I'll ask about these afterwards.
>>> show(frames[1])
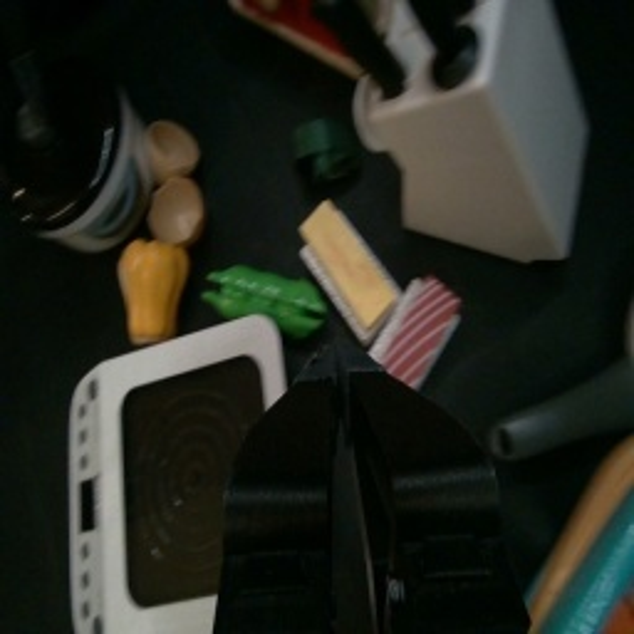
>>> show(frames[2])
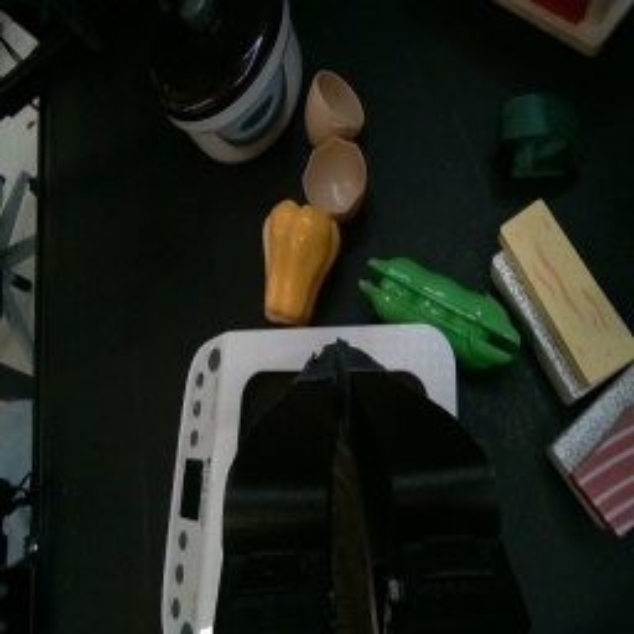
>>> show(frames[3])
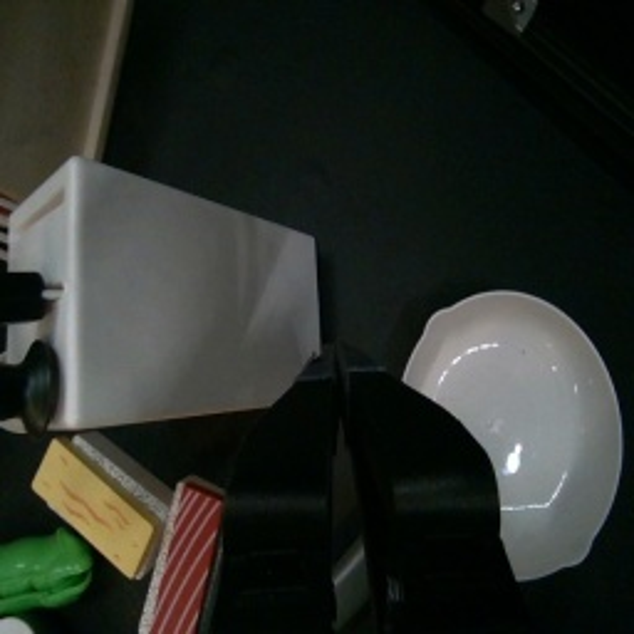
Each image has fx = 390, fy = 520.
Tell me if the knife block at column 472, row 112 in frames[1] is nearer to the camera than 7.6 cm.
Nope
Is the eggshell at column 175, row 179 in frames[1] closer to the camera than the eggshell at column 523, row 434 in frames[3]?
Nope
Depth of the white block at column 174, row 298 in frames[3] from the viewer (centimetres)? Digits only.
15.4
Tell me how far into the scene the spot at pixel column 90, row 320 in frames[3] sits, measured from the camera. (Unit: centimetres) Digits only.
13.0
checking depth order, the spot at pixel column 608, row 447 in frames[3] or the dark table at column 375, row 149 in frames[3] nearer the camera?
spot at pixel column 608, row 447 in frames[3]
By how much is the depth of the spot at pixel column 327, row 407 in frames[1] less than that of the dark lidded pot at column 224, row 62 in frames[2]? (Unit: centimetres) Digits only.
15.2
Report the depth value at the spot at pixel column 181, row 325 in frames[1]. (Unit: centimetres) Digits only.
30.7
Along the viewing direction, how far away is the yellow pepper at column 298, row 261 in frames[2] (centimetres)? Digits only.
24.0
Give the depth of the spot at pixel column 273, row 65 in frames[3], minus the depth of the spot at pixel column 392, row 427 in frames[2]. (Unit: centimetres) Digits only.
16.7
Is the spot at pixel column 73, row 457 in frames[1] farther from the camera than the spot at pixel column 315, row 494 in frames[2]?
Yep
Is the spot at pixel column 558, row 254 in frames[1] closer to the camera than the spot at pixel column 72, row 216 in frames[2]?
Yep
